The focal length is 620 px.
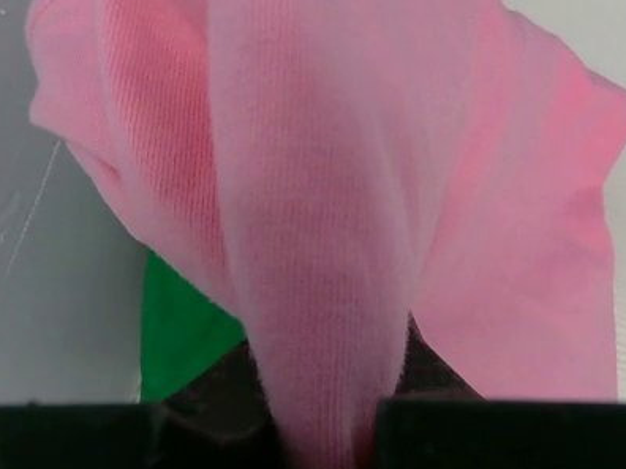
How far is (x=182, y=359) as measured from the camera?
1.105ft

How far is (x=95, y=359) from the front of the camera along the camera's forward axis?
15.11 inches

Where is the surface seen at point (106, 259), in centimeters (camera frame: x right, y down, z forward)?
(-11.5, 1.4, 36.2)

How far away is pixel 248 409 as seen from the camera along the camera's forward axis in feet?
0.26

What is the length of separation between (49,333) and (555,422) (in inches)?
13.73

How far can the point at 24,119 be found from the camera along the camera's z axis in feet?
0.93

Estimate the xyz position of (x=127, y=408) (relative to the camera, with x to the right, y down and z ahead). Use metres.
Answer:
(-0.010, 0.010, 0.036)

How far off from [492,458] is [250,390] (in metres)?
0.06

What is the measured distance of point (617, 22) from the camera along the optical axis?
323mm

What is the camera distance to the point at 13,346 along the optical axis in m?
0.33

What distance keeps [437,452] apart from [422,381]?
5.7 cm

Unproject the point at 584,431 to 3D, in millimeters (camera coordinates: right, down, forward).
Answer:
(15, 11, 33)

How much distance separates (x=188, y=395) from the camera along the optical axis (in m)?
0.09

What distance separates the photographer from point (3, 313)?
1.024ft

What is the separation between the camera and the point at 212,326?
0.33m

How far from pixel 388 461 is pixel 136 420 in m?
0.01
